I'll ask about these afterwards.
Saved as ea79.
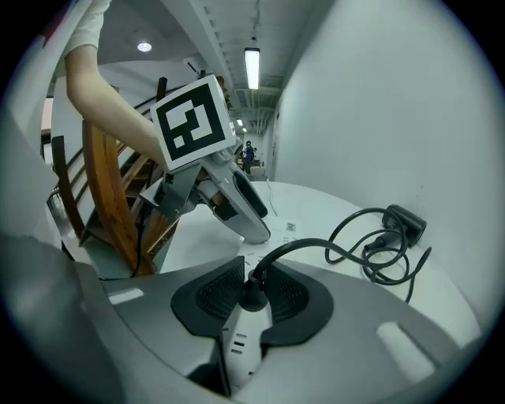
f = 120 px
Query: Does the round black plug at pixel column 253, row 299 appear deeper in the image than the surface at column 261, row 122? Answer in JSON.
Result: {"result": false}
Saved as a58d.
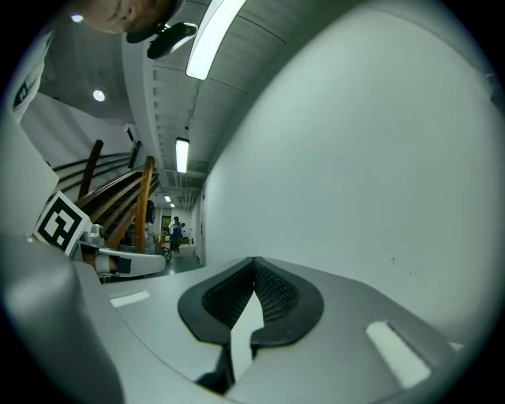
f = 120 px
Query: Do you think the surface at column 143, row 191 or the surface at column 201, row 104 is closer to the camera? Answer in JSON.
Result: {"result": "surface at column 201, row 104"}
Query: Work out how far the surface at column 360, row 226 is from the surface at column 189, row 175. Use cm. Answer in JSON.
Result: {"result_cm": 321.9}
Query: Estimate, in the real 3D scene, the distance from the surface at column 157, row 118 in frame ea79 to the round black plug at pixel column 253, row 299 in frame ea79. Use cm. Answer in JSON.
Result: {"result_cm": 18.1}
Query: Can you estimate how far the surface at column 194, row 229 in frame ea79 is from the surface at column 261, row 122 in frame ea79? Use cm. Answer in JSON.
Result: {"result_cm": 465.3}
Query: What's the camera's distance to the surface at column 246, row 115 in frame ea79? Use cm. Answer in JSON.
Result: {"result_cm": 365.2}
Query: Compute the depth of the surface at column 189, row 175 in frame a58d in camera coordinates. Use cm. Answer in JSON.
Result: {"result_cm": 274.1}
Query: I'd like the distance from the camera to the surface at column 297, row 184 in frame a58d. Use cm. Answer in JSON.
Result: {"result_cm": 48.6}
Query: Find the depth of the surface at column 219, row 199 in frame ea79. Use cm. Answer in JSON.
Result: {"result_cm": 12.5}
